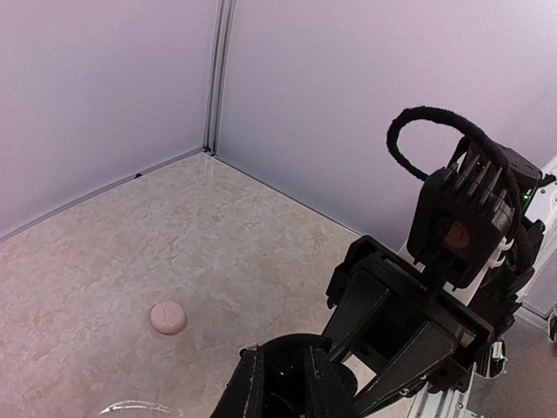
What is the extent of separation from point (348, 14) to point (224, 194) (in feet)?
1.55

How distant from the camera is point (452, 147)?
1.730ft

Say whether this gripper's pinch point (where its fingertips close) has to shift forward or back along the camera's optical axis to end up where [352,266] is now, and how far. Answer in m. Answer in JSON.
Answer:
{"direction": "forward", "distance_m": 0.084}

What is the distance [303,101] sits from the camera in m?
0.68

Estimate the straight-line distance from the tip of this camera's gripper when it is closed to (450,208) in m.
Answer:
0.08

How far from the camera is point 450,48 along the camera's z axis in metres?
0.45

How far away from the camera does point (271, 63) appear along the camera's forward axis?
2.223ft

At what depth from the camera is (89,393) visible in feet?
0.92

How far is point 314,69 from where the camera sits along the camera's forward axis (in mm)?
627

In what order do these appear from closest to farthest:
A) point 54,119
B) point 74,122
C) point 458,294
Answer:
point 458,294, point 54,119, point 74,122

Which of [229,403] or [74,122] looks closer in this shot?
[229,403]

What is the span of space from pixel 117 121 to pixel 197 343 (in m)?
0.50

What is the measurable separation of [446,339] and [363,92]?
563 mm

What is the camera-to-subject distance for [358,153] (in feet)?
2.13

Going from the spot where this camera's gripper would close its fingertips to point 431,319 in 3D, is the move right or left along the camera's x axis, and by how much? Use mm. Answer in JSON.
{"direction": "right", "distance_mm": 72}

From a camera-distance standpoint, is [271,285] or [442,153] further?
[442,153]

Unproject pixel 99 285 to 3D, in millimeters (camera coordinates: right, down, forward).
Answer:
(-283, 119, 418)

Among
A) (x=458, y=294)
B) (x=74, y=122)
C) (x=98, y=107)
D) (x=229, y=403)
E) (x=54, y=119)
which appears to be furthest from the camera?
(x=98, y=107)

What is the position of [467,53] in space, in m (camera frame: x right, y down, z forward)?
(0.341, -0.283, 0.434)

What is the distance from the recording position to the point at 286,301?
0.47m

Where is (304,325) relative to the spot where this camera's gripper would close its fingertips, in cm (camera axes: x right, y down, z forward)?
(3.6, 12.2, 34.3)

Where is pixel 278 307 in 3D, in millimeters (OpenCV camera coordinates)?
(-2, 150, 456)

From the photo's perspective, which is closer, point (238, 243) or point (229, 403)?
point (229, 403)

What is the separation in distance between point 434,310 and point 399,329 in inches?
0.88

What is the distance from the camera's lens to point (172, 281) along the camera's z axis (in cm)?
45.8

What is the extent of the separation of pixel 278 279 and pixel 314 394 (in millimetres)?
443

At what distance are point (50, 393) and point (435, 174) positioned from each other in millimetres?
452
